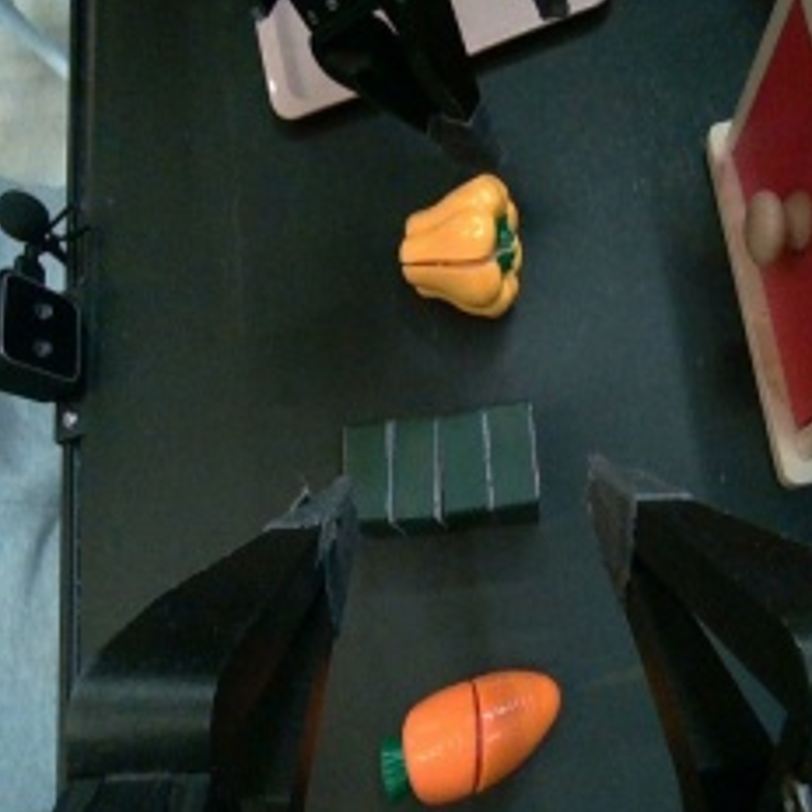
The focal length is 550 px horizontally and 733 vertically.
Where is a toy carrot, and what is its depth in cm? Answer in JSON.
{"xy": [460, 740], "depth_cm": 22.8}
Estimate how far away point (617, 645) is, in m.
0.254
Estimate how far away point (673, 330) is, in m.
0.283
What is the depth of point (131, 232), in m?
0.357
